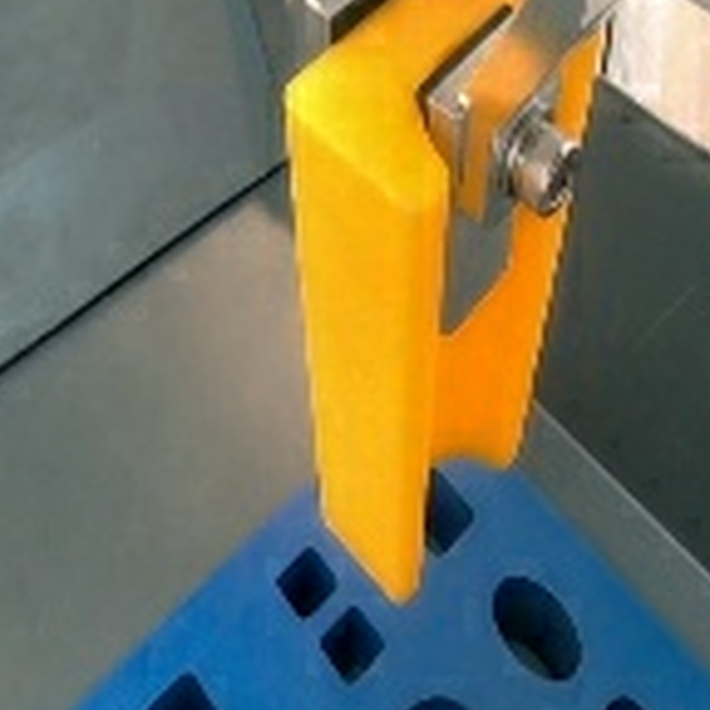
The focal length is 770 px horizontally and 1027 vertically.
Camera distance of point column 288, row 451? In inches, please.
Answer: 18.3 in
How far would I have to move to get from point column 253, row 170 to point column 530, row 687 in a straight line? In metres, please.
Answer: 0.365 m
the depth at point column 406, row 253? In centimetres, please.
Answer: 11.7 cm
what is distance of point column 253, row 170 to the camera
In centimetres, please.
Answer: 58.7 cm
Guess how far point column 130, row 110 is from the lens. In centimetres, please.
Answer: 54.3 cm
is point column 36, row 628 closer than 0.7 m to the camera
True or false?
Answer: True
